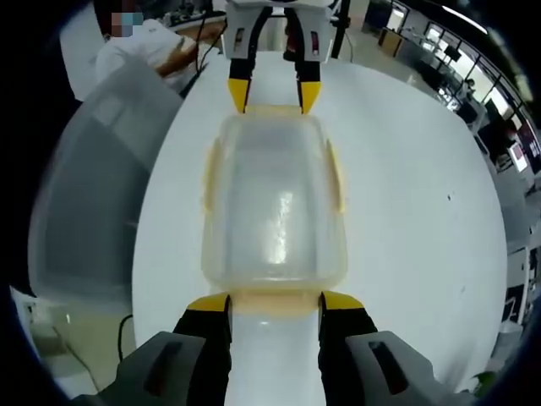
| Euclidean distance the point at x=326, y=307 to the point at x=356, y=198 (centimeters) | 19 |
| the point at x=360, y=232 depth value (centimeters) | 22 |
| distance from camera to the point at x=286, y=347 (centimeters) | 17 |
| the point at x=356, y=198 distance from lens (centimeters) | 24 |
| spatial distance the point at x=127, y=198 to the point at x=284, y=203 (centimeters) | 27 |
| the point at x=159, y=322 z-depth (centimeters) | 17 |
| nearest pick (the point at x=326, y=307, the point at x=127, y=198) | point at x=326, y=307 |
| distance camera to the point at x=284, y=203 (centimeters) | 20 |
